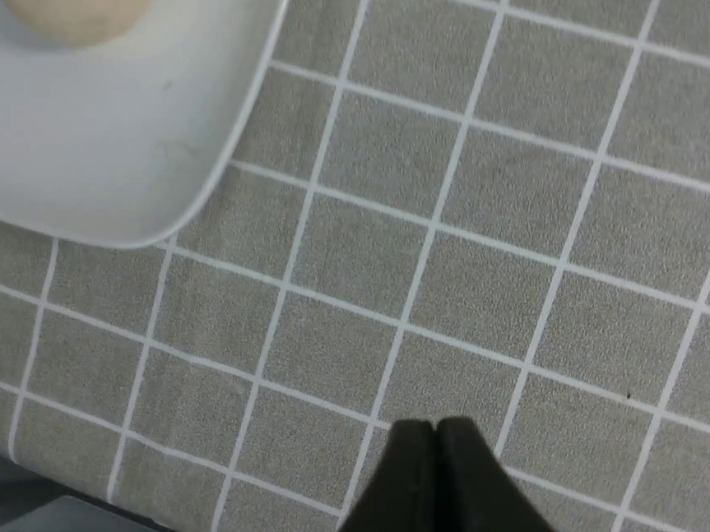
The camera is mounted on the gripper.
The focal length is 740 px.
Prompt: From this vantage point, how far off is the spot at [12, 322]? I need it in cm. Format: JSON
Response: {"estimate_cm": 32.9}

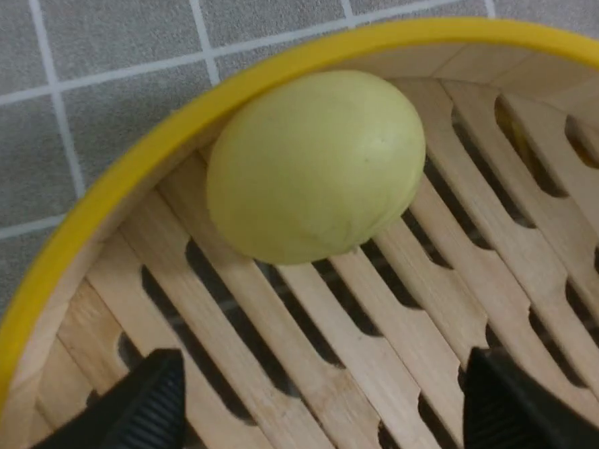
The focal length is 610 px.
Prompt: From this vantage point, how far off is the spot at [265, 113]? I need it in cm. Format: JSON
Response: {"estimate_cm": 13.3}

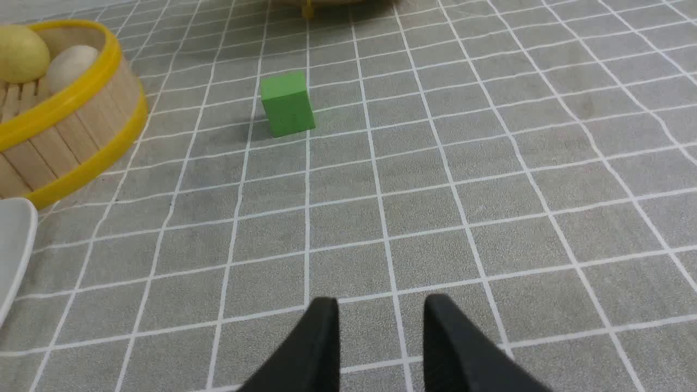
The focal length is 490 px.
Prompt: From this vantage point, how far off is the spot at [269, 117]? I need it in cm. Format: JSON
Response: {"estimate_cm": 39.3}

